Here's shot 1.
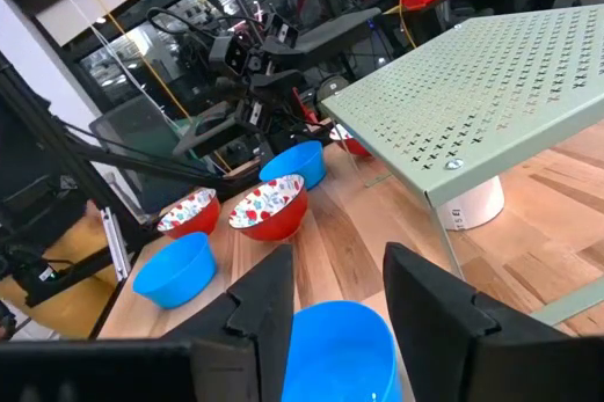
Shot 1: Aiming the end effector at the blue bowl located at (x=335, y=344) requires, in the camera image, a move down.
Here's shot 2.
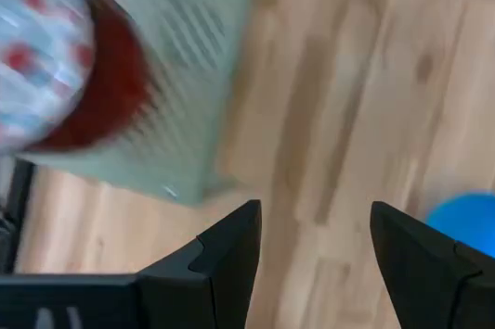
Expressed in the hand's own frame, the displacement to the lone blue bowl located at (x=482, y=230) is 21.4 cm right, 14.0 cm down and 21.2 cm forward.
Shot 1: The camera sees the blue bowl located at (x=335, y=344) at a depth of 29.9 cm.
